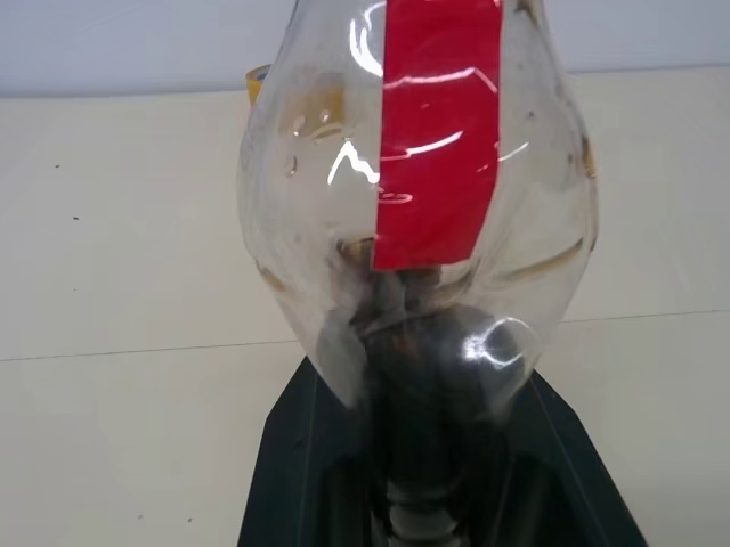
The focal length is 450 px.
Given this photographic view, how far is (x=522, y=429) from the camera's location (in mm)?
66

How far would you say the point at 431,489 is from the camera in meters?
0.06

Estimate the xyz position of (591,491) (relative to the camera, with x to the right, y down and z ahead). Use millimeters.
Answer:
(30, 29, 59)

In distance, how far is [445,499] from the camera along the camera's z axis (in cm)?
6.6

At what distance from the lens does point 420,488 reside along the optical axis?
63 mm

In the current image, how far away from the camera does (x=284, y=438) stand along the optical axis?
6.7 centimetres

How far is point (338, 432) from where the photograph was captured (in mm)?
64

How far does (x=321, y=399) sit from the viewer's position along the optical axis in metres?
0.07

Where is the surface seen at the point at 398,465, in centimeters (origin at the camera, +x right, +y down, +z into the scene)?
(0.5, 2.6, 6.2)

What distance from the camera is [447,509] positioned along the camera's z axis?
6.7 centimetres

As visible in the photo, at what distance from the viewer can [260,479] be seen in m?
0.06
